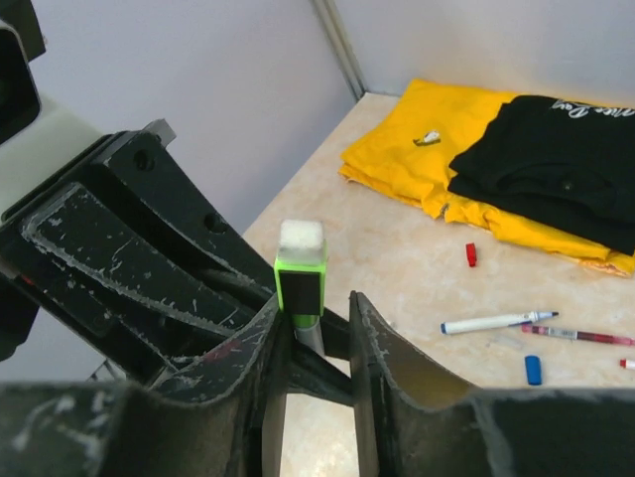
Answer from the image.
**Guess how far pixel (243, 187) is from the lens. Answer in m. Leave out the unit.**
0.875

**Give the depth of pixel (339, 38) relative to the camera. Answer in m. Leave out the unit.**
0.893

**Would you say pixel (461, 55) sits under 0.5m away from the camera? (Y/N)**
N

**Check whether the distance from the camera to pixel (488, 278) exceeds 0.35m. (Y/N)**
Y

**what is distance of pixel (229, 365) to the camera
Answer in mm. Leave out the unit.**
84

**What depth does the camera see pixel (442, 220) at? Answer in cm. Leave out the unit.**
66.2

